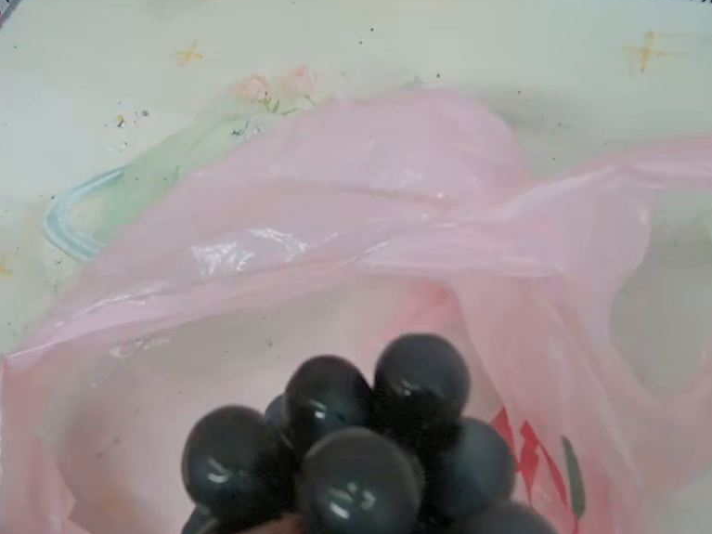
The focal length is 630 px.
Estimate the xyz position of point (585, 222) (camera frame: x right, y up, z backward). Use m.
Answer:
(0.079, 0.014, -0.237)

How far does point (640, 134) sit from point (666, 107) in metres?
0.026

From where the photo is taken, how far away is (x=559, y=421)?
0.256 meters

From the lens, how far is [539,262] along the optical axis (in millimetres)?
238

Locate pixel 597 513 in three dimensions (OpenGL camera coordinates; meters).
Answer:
(0.087, -0.086, -0.249)

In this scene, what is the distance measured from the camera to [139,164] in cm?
44.4

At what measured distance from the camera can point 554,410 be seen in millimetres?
258

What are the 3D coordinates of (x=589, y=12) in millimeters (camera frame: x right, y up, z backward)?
(159, 166, -472)

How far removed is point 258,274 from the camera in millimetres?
248

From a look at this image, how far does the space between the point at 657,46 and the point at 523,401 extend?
29.3 cm

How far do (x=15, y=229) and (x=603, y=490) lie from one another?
1.305 feet

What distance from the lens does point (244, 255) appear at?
0.823 feet

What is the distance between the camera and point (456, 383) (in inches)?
4.33

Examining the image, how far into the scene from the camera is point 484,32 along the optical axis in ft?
1.552

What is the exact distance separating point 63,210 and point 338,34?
0.243 meters

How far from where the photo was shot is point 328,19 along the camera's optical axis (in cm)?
49.6
